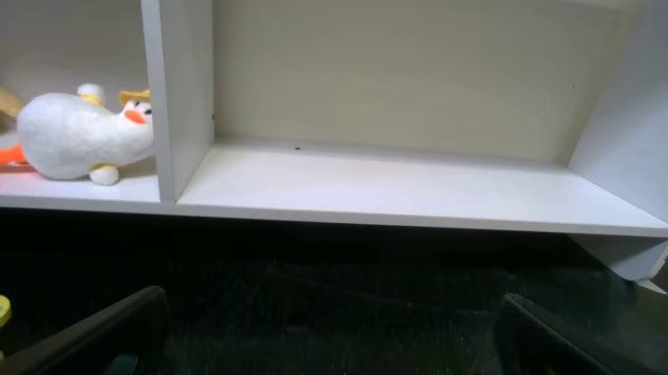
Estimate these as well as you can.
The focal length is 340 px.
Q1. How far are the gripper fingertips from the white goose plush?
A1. Approximately 29.2cm.

